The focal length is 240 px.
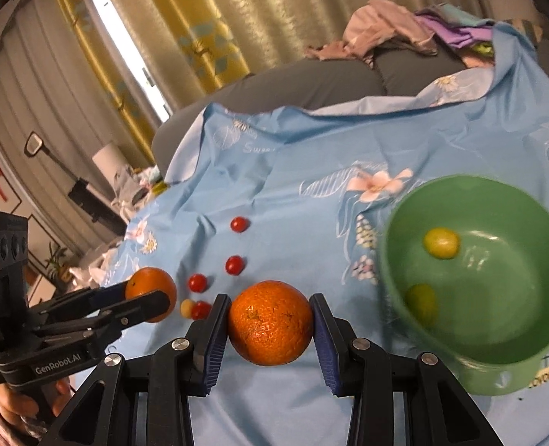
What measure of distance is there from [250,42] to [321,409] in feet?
3.824

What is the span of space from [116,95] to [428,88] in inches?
52.44

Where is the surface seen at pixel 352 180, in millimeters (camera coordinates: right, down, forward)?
(114, -63, 330)

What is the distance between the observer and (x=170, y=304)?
15.0 cm

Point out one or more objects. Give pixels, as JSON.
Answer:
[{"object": "green bowl", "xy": [477, 343]}]

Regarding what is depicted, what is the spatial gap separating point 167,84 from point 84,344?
1.156 metres

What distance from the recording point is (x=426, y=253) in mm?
226

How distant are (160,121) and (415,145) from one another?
1107 millimetres

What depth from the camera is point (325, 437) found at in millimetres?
134

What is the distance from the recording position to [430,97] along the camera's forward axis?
1.345ft

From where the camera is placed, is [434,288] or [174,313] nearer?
[434,288]

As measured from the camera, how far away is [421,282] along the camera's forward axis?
0.207 meters

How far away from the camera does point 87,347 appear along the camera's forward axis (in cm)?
7.9

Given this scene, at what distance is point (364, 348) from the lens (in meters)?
0.071

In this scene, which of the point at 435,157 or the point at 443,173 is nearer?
the point at 443,173

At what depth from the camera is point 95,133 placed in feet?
3.400

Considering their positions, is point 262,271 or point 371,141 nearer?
point 262,271

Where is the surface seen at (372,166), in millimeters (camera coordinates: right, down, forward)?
(165, -98, 367)
